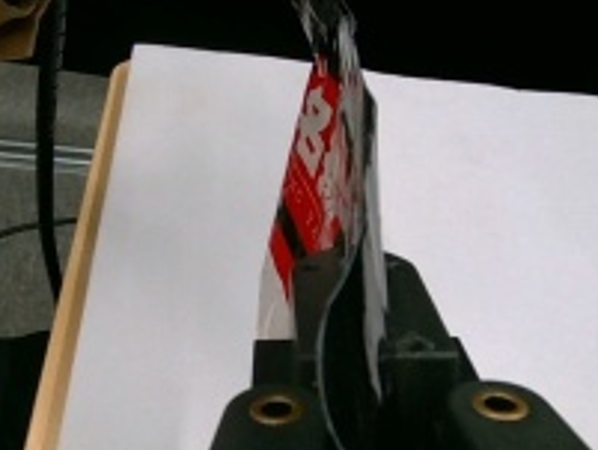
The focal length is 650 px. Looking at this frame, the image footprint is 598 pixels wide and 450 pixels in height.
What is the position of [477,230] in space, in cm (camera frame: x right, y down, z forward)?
(11.4, 0.4, 41.5)

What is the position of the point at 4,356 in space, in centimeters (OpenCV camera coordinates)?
(-19.0, 8.5, 41.2)

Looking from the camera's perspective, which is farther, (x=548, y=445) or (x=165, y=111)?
(x=165, y=111)

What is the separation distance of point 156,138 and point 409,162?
6.80 inches

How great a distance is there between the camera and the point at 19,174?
130.0cm

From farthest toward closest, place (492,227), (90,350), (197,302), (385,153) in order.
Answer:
(385,153), (492,227), (197,302), (90,350)

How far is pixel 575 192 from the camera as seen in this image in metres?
0.463

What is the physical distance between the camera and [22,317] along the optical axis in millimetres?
1080

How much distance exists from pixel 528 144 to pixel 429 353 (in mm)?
452

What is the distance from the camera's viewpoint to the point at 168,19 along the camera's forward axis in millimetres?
1244

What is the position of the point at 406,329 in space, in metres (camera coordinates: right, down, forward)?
(0.014, 0.014, 0.084)

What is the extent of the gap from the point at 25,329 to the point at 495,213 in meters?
0.885

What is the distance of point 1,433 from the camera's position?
0.366 m

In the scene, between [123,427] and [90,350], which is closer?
[123,427]

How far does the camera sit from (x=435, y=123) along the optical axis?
0.494 meters

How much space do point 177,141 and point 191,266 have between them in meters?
0.108

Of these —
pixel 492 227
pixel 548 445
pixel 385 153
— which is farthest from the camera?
pixel 385 153

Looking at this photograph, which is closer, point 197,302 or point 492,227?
point 197,302

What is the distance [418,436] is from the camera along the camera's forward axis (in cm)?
7.9

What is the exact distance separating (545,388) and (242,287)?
0.168 m

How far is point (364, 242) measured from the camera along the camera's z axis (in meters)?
0.087

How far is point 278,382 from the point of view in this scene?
0.089 meters

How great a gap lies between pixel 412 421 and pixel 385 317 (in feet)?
0.046
